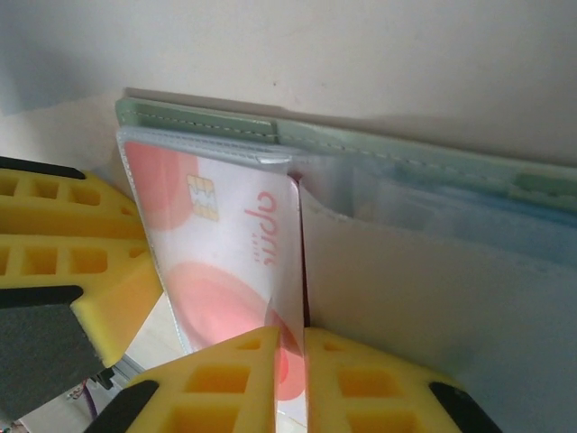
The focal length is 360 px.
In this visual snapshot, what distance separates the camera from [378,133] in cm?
6.3

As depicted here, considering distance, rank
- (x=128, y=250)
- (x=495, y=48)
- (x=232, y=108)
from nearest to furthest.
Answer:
(x=495, y=48), (x=232, y=108), (x=128, y=250)

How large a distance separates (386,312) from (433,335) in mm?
10

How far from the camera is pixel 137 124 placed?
0.337ft

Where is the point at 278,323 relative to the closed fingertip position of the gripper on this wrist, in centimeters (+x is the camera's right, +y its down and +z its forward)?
(-0.4, -0.5, 0.2)

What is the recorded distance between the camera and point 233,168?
77mm

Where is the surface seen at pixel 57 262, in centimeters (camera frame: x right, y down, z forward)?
(-6.4, 1.3, 9.8)

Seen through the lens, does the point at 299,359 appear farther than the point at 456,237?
Yes

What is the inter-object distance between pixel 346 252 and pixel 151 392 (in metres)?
0.04

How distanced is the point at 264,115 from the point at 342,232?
0.03m

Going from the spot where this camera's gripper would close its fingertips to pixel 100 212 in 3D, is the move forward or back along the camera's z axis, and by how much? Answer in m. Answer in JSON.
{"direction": "forward", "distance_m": 0.025}

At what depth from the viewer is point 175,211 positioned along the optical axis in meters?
0.10

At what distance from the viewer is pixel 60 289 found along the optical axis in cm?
9.1

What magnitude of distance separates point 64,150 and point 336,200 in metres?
0.13

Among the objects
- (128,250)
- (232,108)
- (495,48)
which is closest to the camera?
(495,48)

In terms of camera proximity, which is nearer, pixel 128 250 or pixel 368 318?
pixel 368 318

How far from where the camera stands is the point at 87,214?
0.12 m

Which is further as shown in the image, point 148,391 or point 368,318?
point 368,318

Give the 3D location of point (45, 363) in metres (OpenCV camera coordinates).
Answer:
(-0.068, 0.041, 0.098)

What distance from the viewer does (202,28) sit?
0.07 m

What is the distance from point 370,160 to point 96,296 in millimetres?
80

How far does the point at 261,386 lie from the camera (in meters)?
0.06

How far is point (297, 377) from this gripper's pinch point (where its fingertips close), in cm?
1.7

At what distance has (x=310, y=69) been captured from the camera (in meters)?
0.07

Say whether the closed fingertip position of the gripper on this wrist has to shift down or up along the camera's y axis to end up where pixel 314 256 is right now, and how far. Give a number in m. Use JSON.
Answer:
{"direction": "up", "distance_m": 0.025}

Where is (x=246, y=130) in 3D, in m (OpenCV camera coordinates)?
(-0.009, -0.019, 0.079)
